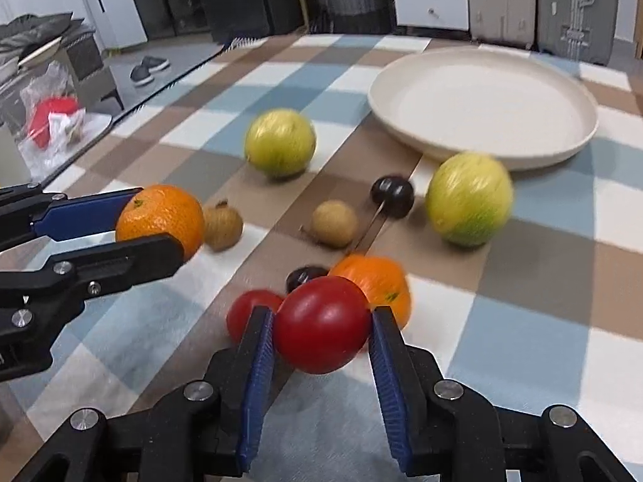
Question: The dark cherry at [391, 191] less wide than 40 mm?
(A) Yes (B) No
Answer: (A) Yes

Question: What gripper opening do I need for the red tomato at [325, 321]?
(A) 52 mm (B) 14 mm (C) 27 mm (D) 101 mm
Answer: (C) 27 mm

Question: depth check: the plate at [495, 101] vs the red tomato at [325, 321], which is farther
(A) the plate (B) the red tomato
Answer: (A) the plate

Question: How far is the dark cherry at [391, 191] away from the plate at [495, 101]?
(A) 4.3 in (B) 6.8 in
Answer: (B) 6.8 in

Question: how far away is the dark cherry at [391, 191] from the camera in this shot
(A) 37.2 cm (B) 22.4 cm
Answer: (B) 22.4 cm

